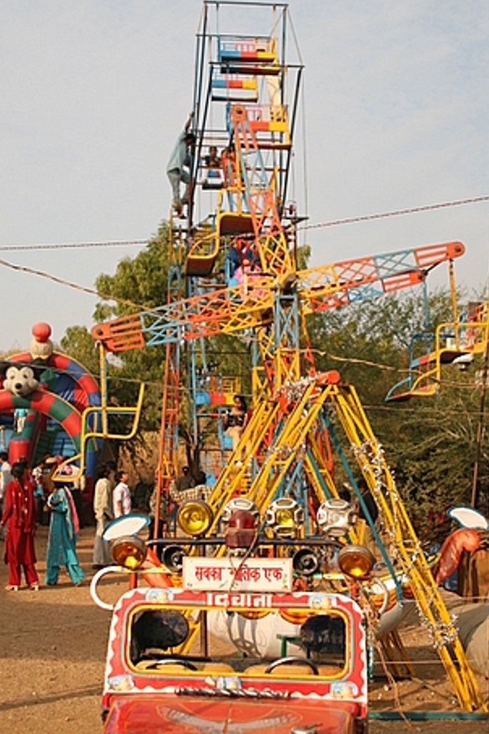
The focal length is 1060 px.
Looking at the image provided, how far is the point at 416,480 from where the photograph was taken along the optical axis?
19.5 metres

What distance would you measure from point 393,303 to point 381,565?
1682cm

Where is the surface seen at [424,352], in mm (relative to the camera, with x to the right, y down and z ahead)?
(2704, -211, 15933)

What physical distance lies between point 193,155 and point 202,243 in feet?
7.73

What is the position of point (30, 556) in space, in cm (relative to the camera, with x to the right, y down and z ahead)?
(-351, 311, 1731)

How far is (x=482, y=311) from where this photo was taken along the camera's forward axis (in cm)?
1375

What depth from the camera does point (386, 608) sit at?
8294 millimetres

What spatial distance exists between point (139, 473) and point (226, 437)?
13073mm

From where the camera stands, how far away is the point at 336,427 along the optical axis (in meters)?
14.0

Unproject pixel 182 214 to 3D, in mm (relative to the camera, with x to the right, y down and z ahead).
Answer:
(-1624, -3985, 27550)

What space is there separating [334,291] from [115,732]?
32.2 ft

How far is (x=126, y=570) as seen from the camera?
6.80 meters

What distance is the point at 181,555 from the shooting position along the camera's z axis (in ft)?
22.3

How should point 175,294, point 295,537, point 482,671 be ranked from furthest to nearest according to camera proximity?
1. point 175,294
2. point 482,671
3. point 295,537

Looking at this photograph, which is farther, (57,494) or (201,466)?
(201,466)

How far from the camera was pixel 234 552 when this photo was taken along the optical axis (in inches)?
255

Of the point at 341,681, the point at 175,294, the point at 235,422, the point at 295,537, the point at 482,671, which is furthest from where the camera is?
the point at 175,294

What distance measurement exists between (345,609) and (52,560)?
12.4 m

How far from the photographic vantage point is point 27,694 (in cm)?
1071

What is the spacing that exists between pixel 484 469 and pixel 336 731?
13.7 metres

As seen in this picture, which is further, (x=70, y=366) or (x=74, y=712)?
(x=70, y=366)

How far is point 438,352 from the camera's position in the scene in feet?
43.8

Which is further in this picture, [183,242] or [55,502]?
[183,242]
